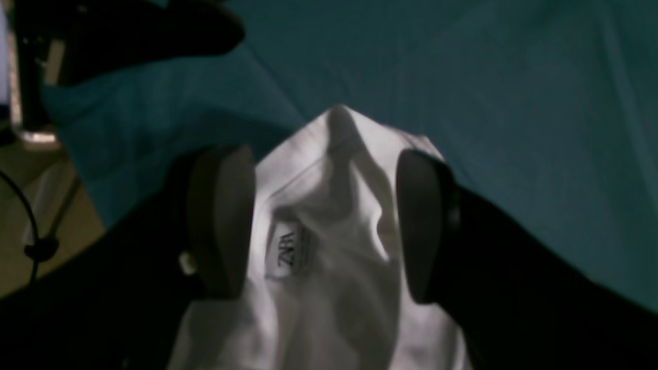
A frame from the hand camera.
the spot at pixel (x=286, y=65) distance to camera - 0.294 meters.
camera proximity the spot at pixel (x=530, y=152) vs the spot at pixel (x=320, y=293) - The spot at pixel (x=320, y=293).
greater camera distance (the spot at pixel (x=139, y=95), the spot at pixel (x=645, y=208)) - The spot at pixel (x=139, y=95).
